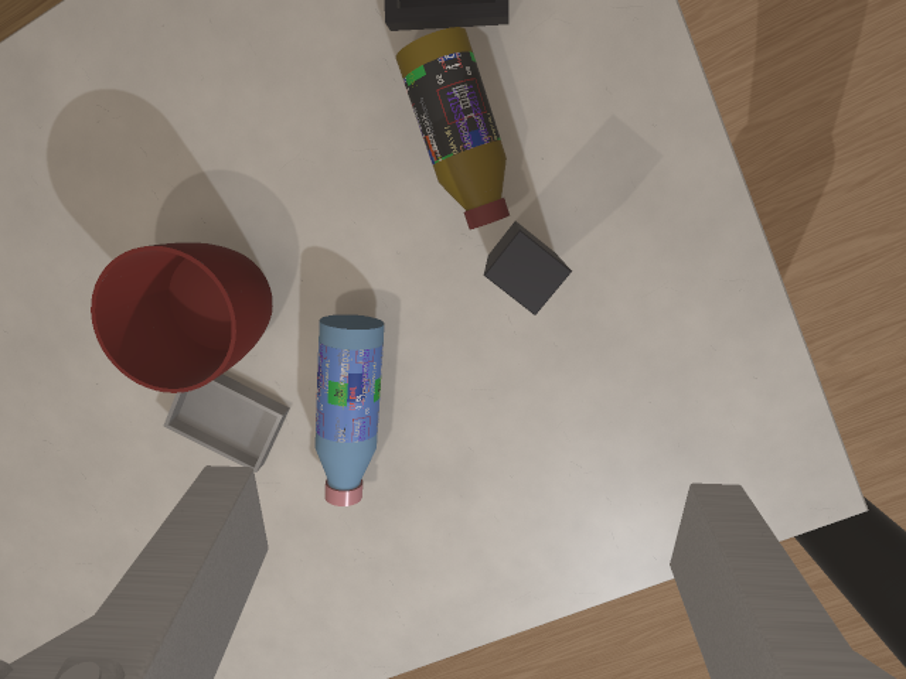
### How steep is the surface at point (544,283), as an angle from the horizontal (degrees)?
0

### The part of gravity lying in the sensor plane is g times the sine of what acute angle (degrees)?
15

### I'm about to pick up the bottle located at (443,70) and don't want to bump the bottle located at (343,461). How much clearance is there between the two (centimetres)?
9.5

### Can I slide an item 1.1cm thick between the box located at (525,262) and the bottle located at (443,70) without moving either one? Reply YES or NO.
NO

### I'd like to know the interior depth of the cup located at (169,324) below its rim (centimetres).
7.6

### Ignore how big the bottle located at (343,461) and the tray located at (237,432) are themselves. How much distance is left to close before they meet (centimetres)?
3.1

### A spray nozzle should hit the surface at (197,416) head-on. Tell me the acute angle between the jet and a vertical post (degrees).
0

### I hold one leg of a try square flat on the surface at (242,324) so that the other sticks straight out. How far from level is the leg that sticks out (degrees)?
0

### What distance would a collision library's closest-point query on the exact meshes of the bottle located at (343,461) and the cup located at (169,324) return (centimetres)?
4.0

